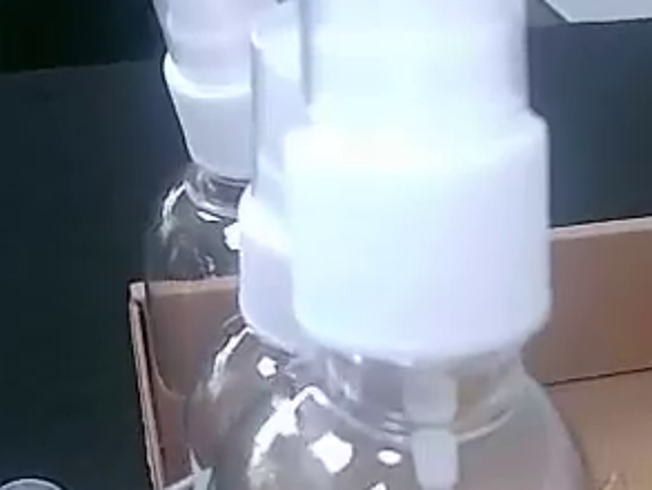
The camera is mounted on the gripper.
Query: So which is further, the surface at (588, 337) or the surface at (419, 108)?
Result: surface at (588, 337)
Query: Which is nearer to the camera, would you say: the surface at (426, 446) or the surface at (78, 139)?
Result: surface at (426, 446)
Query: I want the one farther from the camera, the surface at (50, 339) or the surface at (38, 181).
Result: surface at (38, 181)
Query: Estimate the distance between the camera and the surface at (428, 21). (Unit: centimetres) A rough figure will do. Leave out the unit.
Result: 8
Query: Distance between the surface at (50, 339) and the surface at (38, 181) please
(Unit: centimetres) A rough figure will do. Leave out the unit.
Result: 9
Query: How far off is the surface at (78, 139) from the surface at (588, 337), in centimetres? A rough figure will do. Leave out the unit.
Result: 21
